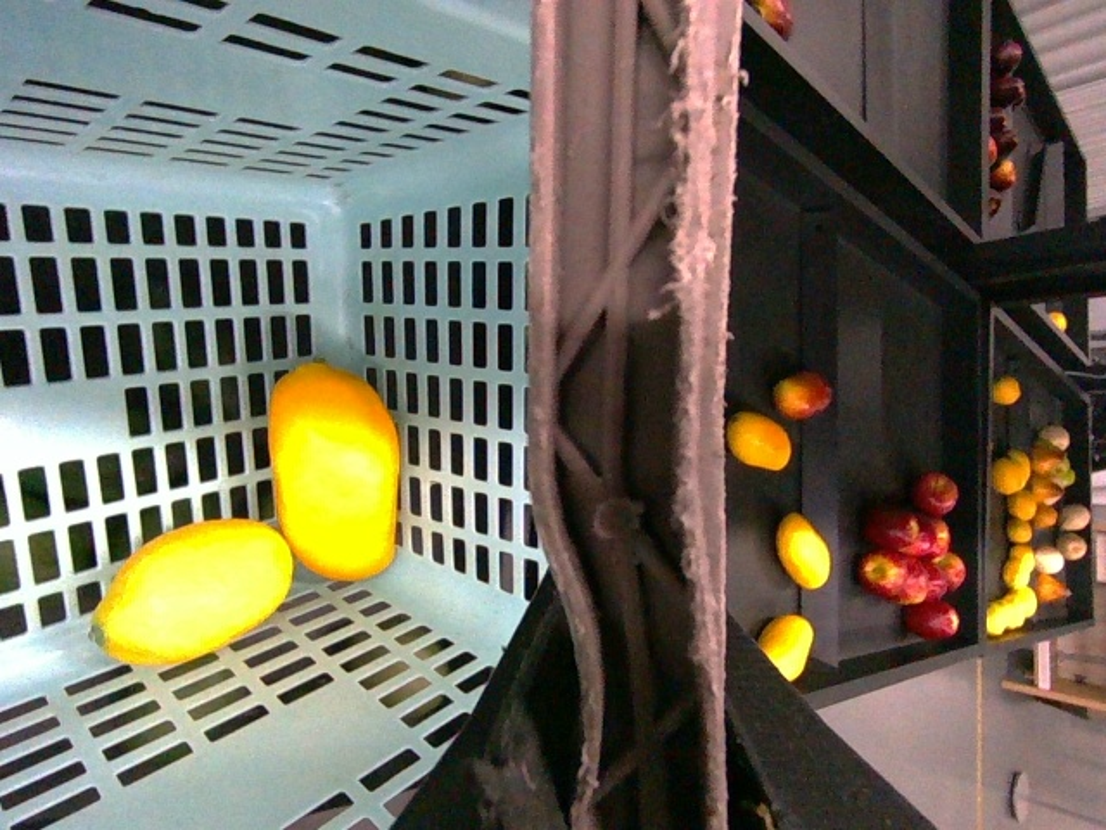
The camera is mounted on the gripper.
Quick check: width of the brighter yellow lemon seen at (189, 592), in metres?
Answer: 0.053 metres
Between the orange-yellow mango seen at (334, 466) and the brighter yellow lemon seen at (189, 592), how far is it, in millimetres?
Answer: 76 millimetres
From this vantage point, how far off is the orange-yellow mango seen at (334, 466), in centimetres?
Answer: 30.4 centimetres
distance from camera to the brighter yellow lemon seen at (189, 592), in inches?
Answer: 10.8 inches
